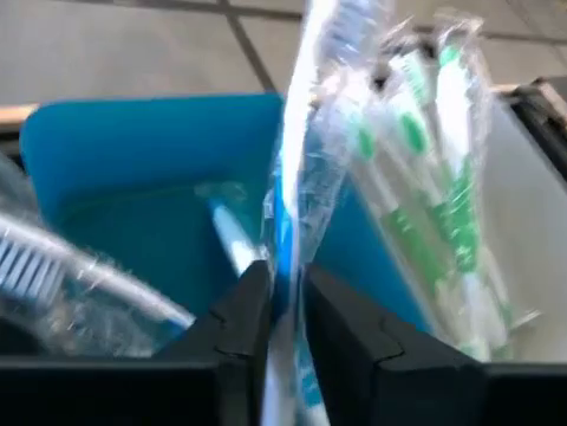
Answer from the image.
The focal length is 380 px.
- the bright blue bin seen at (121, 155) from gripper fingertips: 4.0 in
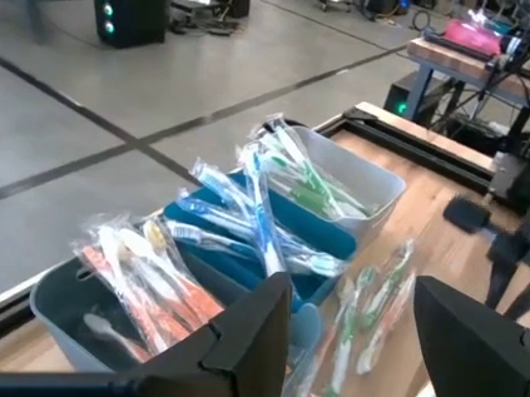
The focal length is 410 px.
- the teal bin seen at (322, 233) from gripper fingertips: 14.3 in
